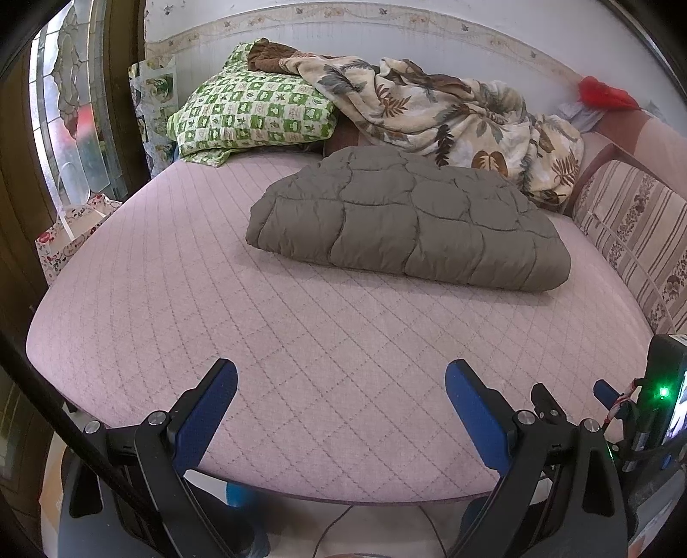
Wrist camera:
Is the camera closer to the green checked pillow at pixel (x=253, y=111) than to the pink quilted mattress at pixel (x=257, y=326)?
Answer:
no
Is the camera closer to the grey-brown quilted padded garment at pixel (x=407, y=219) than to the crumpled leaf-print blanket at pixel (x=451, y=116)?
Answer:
yes
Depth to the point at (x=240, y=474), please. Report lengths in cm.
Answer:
roughly 18.7 cm
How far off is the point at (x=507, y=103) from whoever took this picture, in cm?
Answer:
roughly 61.0 cm
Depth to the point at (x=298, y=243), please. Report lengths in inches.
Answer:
roughly 13.4 in
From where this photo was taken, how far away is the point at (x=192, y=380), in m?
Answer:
roughly 0.237 m
